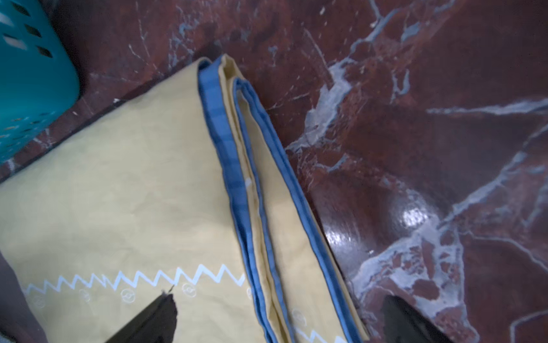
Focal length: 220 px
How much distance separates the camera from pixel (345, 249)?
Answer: 12.8 centimetres
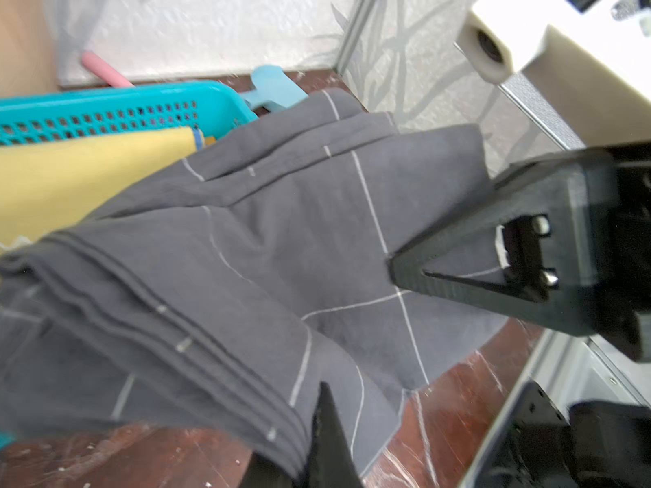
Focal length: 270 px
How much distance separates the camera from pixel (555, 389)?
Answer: 48.3 centimetres
